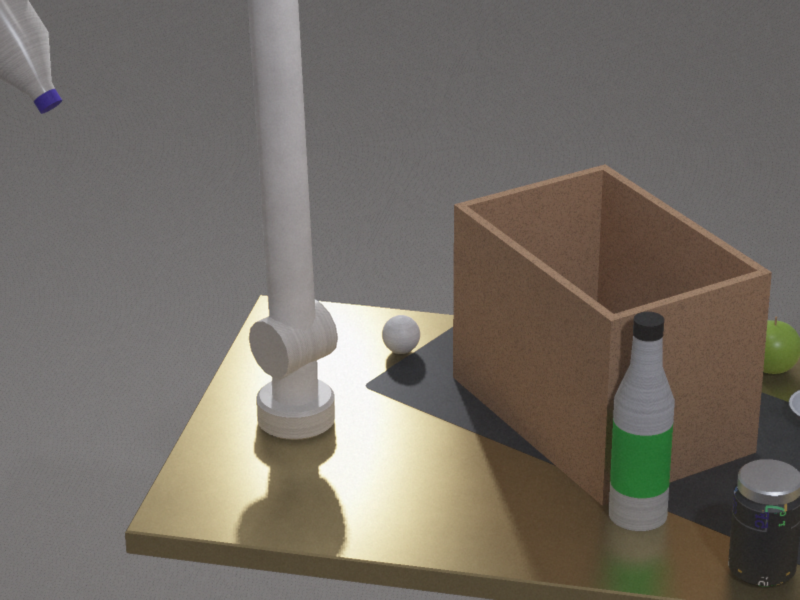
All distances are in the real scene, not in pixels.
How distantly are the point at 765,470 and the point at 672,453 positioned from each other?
0.180m

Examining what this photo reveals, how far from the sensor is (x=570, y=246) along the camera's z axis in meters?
2.468

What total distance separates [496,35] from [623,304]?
10.712 ft

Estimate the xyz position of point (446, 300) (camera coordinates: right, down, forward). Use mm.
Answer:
(95, 1, 4418)

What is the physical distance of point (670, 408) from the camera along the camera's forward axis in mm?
2151

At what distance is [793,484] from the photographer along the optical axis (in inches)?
81.88

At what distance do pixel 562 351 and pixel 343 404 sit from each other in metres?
0.303

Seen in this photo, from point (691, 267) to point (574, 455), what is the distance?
24.6 cm

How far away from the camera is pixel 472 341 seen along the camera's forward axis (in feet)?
7.911

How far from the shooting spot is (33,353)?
4241 millimetres

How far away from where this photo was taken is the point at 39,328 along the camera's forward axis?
4327 millimetres

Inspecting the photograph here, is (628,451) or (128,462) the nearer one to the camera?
(628,451)

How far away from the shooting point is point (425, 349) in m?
2.531

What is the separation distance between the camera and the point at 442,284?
4477mm

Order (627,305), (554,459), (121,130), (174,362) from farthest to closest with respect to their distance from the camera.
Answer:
(121,130) > (174,362) > (627,305) > (554,459)

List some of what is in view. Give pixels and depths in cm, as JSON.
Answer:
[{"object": "jar", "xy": [765, 523], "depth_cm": 208.1}, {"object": "ball", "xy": [400, 334], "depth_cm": 249.4}]

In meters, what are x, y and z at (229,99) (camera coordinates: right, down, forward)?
(-0.418, -0.491, 5.314)

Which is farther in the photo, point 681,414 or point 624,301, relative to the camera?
point 624,301
